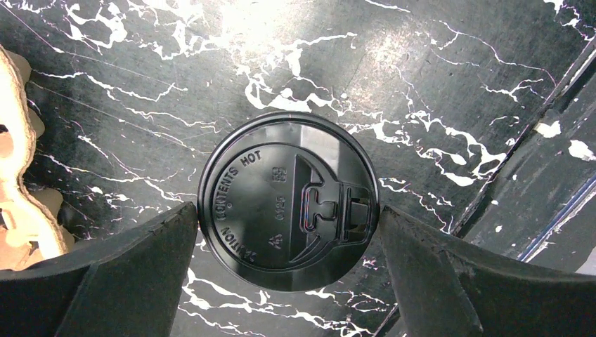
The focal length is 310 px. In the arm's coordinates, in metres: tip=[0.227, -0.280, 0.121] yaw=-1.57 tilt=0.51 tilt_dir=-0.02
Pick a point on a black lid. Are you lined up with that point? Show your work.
Black lid: at (288, 207)
Spot straight below the gripper: (287, 207)
Gap right in the image ≈ 0.001 m
Gap up in the image ≈ 0.005 m
Image right, in the arm's axes = (cos(yaw), sin(yaw)) = (cos(-1.57), sin(-1.57)) = (0.001, -1.000)
Image up, in the arm's axes = (-sin(yaw), cos(yaw)) = (1.000, 0.001)
Move = gap right · image right + gap up · image up = 0.001 · (0.001, -1.000) + 0.005 · (1.000, 0.001) = (0.005, -0.001) m
Target = tip + move = (0.227, -0.280) + (0.005, -0.001) = (0.232, -0.281) m
Distance to move = √(0.005² + (-0.001)²) = 0.005 m
Lined up (within 0.02 m)? 0.005 < 0.02, so yes
